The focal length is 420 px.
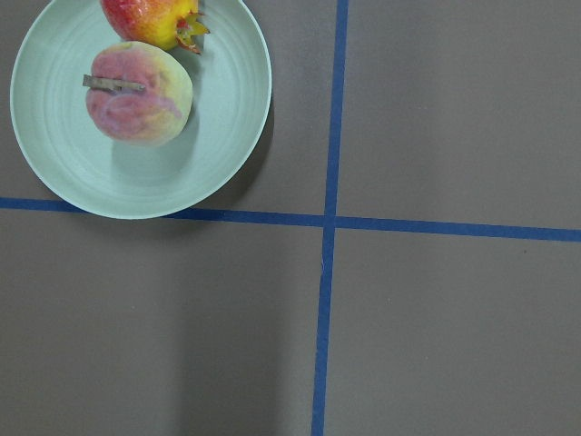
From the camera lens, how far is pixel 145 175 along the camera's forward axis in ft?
1.240

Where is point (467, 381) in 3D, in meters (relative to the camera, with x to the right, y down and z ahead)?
(0.151, 0.141, 0.355)

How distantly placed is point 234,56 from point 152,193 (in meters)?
0.143

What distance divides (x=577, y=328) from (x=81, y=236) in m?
0.443

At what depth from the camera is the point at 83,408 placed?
367mm

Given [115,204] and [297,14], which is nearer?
[115,204]

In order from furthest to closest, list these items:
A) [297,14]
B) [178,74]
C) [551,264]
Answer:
[297,14] → [551,264] → [178,74]

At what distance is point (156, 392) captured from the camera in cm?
36.6

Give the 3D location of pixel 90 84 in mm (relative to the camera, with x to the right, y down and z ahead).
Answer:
(-151, -100, 316)

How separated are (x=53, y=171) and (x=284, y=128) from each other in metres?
0.207

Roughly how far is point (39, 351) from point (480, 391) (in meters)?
0.387

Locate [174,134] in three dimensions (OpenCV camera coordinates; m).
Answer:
(-0.095, -0.067, 0.345)

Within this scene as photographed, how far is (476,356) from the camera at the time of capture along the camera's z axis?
35.7cm

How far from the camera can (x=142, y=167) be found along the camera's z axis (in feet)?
1.244

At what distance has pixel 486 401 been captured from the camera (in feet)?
1.160

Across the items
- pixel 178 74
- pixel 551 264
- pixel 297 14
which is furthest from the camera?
pixel 297 14

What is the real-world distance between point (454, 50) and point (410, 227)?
6.57 inches

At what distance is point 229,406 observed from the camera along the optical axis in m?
0.362

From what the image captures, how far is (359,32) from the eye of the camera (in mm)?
386

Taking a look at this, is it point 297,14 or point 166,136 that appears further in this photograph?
point 297,14

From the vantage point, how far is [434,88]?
1.241 ft

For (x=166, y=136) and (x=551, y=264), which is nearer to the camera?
(x=166, y=136)

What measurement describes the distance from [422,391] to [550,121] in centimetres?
26.2
